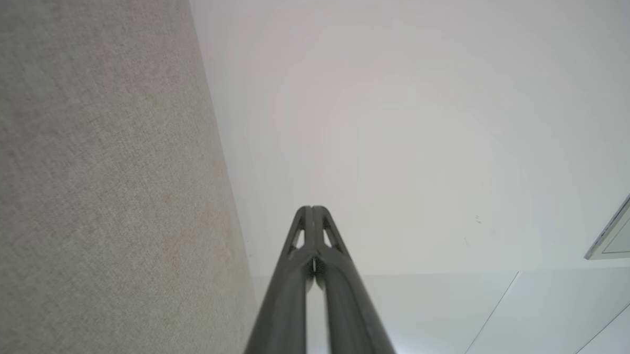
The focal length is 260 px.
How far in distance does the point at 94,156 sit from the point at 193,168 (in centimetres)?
13.2

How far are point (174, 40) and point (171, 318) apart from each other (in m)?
0.278

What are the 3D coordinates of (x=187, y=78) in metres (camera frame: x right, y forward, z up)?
(-0.144, 0.290, 0.113)

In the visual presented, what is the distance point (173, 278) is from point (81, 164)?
0.466ft

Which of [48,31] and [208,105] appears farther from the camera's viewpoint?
[208,105]

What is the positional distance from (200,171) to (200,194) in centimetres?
2.7

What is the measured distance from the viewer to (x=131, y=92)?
198 millimetres

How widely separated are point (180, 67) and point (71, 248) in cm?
20.4

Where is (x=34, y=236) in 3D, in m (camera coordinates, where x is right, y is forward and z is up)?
(-0.147, 0.129, -0.032)

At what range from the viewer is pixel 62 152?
0.144 metres

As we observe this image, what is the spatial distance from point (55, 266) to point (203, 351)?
0.776 ft

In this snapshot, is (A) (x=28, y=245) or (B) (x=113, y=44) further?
(B) (x=113, y=44)

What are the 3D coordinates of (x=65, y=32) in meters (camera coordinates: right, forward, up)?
(-0.148, 0.143, 0.085)

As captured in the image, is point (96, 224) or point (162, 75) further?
point (162, 75)

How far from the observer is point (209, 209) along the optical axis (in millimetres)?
336

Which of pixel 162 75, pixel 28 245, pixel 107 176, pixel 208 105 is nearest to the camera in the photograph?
pixel 28 245

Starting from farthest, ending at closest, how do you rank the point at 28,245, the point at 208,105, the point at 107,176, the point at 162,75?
the point at 208,105
the point at 162,75
the point at 107,176
the point at 28,245

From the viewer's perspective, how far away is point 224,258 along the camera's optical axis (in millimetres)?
384

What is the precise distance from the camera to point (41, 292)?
0.132m

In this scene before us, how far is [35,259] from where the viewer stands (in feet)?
0.425

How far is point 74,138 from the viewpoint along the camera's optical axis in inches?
5.96

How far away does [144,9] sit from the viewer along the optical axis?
215 mm

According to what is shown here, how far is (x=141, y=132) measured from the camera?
20.9 cm
